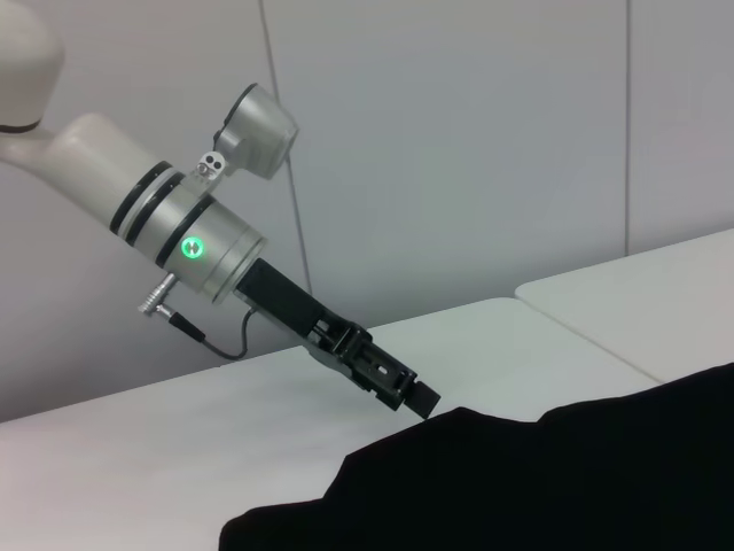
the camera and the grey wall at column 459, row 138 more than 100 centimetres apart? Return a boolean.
False
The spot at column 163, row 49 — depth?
Roughly 67.8 centimetres
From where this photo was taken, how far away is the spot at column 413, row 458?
Roughly 50.0 centimetres
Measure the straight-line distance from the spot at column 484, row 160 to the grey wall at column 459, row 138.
Roughly 4.1 centimetres
